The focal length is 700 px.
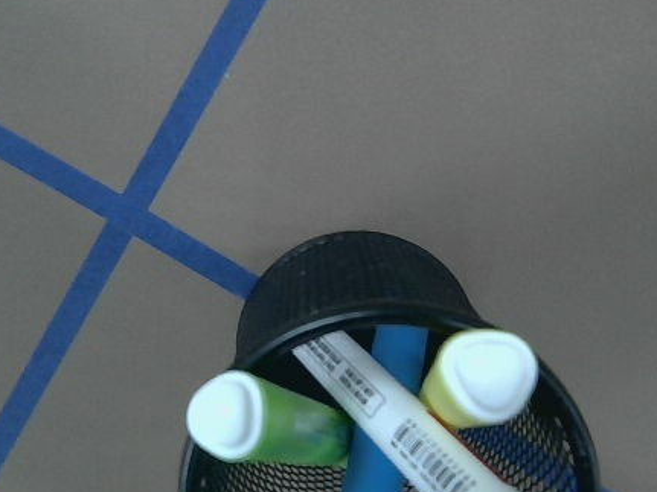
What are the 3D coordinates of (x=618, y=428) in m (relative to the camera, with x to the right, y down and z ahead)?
(0.100, 0.064, 0.252)

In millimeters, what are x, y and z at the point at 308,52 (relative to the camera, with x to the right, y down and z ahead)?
(-6, -61, 223)

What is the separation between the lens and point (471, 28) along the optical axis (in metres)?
0.223

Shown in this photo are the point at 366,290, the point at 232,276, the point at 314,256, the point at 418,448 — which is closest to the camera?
the point at 418,448

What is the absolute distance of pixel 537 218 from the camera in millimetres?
236

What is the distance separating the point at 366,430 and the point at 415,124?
4.36 inches

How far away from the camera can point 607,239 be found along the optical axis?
0.238 meters

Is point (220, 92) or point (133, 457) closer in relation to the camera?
point (220, 92)

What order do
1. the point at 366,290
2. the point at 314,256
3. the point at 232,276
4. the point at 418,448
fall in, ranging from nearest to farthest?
the point at 418,448 → the point at 366,290 → the point at 314,256 → the point at 232,276

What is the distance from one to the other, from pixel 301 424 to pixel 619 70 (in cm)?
15.5

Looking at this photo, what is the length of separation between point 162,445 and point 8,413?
5.7 cm

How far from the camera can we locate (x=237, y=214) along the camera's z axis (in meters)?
0.232

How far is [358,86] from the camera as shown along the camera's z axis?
0.225 m

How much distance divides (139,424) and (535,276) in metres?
0.147

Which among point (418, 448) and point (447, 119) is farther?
point (447, 119)

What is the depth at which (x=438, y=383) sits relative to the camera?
0.459ft

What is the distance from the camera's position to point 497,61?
0.739 ft

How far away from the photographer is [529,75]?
22.6 cm

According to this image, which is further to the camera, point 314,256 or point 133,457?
point 133,457

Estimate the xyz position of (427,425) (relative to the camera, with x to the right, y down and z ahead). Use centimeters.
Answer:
(2.0, 3.6, 14.3)

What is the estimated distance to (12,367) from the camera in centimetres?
24.1

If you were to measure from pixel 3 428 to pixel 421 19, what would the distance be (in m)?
0.201

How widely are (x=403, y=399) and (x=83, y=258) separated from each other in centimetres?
13.2
